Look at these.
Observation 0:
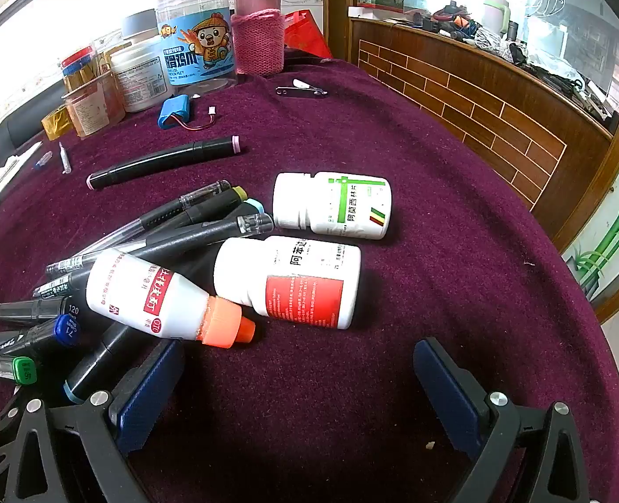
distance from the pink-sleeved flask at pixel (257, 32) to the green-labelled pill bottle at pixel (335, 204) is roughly thirty-three centimetres
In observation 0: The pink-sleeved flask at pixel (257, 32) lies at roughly twenty-eight centimetres from the camera.
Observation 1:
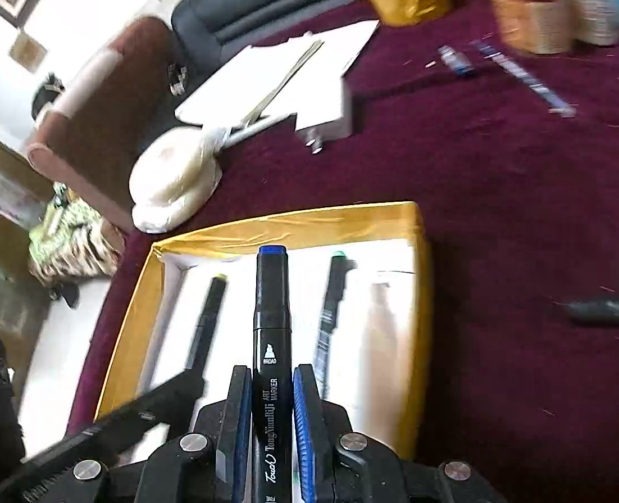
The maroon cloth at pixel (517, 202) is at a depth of nineteen centimetres.
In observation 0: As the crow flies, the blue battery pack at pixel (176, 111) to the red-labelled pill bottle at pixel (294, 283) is twenty-six centimetres.
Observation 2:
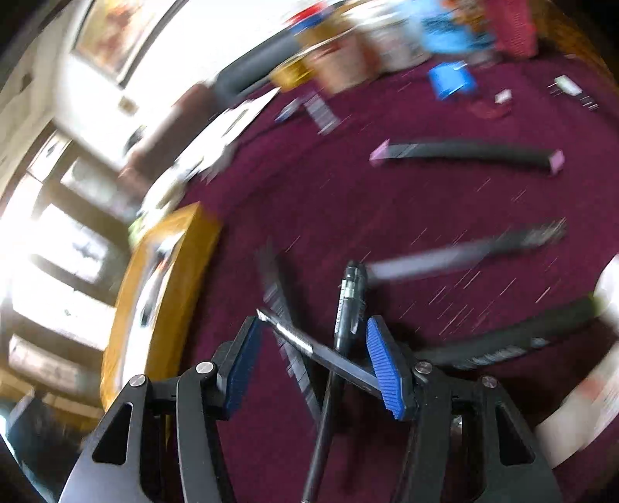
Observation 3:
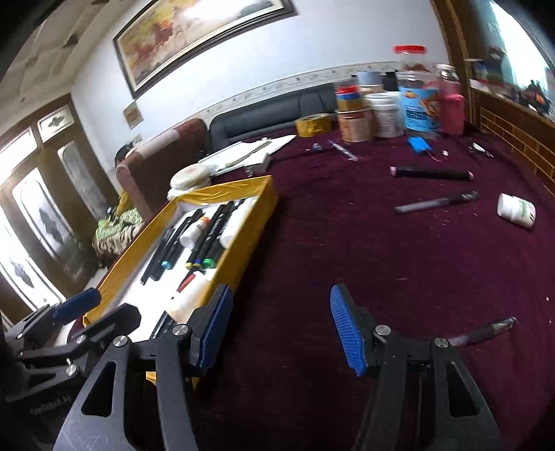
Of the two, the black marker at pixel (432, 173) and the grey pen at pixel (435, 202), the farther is the black marker.
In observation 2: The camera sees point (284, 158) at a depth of twenty-six centimetres.
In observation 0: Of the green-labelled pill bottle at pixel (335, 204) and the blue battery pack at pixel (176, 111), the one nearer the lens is the green-labelled pill bottle.
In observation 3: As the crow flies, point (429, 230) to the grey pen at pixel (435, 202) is five centimetres.
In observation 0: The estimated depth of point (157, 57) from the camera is twenty-six centimetres.
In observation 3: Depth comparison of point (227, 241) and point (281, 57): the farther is point (281, 57).
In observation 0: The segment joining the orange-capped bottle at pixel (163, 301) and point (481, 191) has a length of twenty-one centimetres.
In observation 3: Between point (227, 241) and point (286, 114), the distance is one hundred forty-two centimetres.
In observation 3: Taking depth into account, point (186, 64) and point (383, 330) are two hundred twenty-four centimetres apart.
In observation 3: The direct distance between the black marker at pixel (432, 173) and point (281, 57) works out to one hundred sixty-six centimetres.
